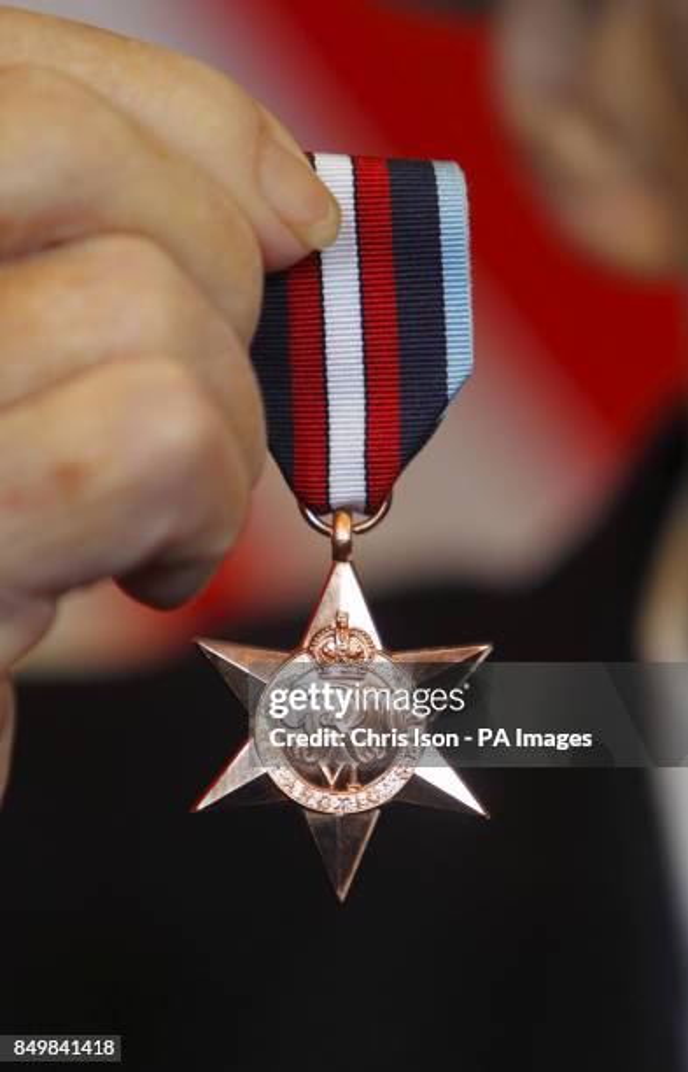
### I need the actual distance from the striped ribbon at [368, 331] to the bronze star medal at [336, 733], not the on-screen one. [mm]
Straight line: 55 millimeters.

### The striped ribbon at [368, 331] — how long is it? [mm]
Maybe 50 millimeters.

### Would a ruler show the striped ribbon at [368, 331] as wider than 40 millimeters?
no

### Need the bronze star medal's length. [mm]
Roughly 50 millimeters.

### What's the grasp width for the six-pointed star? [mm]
About 42 millimeters across.

